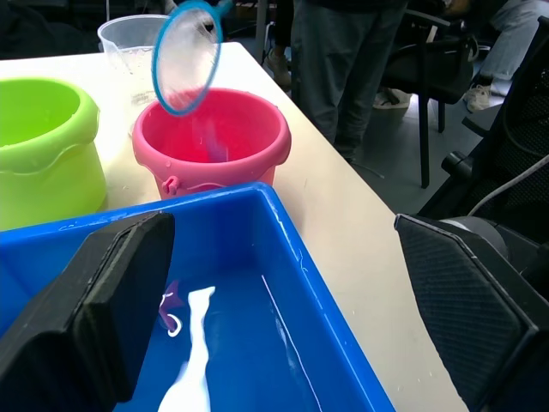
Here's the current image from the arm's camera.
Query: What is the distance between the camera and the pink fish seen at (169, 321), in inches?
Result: 7.8 in.
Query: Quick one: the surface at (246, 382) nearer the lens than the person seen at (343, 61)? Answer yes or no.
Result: Yes.
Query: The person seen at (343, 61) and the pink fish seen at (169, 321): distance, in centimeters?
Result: 89.1 cm.
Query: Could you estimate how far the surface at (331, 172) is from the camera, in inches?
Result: 13.6 in.
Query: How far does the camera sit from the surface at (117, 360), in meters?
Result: 0.061 m.
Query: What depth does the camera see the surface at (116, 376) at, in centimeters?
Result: 6.1 cm.
